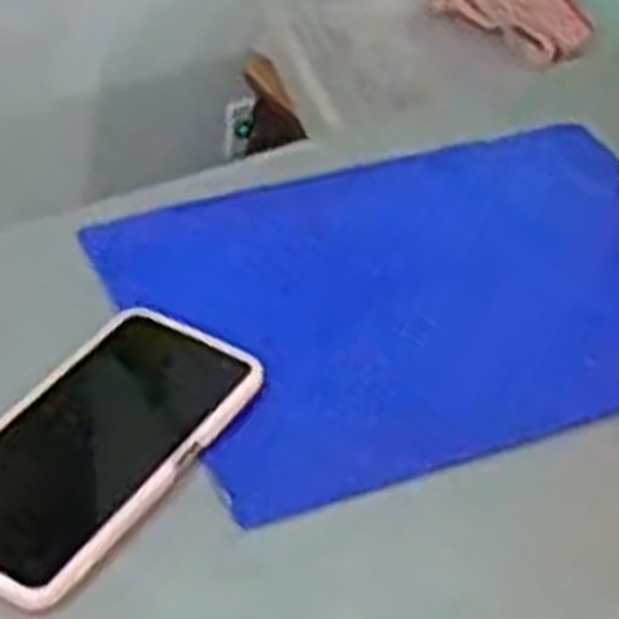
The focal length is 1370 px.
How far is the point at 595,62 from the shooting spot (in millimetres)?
1102

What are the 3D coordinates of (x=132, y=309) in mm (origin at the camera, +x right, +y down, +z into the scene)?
(-89, 0, 682)

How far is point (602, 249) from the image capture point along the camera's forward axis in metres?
0.748

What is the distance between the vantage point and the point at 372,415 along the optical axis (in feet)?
2.128

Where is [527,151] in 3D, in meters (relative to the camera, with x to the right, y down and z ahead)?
(0.129, -0.093, 0.812)

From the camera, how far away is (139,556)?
578 millimetres

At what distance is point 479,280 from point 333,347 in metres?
0.092

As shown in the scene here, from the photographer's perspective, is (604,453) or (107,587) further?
(604,453)

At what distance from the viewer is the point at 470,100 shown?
1.095 metres

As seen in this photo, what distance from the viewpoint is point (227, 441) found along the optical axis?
0.629m

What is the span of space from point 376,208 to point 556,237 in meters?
0.098

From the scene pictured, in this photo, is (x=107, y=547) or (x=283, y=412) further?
(x=283, y=412)

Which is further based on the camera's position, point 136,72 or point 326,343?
point 136,72

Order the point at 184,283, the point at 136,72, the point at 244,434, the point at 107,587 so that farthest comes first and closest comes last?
the point at 136,72 → the point at 184,283 → the point at 244,434 → the point at 107,587

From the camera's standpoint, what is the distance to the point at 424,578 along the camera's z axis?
59.0cm

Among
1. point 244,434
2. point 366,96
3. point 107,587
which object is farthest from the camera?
point 366,96

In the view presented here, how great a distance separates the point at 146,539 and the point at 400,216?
24.9 centimetres

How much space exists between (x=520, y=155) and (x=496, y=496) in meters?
0.255

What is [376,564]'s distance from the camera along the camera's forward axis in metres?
0.595

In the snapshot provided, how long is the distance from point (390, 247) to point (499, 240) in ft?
0.200

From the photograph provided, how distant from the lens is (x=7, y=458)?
60.6 centimetres

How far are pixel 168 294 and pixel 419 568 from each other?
0.652ft

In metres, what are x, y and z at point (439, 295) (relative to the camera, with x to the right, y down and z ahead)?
(0.066, -0.007, 0.703)
